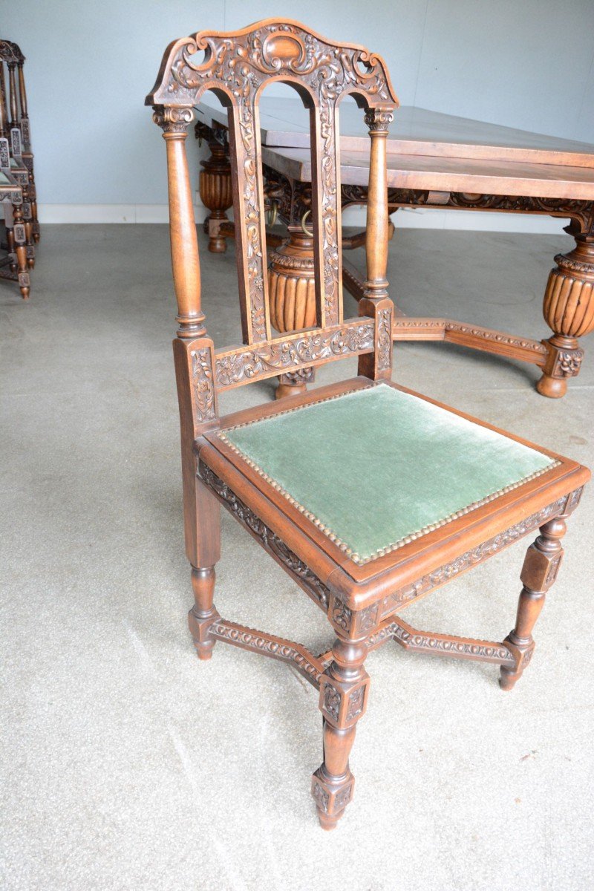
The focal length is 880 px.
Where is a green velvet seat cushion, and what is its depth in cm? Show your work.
Position in the image: (383, 464)
Edges: (220, 435), (549, 467)
Span in pixels = √((549 − 220)² + (467 − 435)²) = 331 px
Actual span ≈ 46.7 cm
Distance from the camera = focal length × actual span / span in pixels = 880 × 46.7 / 331 = 124.2 cm
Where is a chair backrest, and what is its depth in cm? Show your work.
Position in the image: (242, 97)
Edges: (267, 22), (281, 371)
Span in pixels = √((281 − 267)² + (371 − 22)²) = 349 px
Actual span ≈ 51.3 cm
Distance from the camera = focal length × actual span / span in pixels = 880 × 51.3 / 349 = 129.4 cm
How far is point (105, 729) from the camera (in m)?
1.352
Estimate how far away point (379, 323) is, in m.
1.472
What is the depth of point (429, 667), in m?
1.506
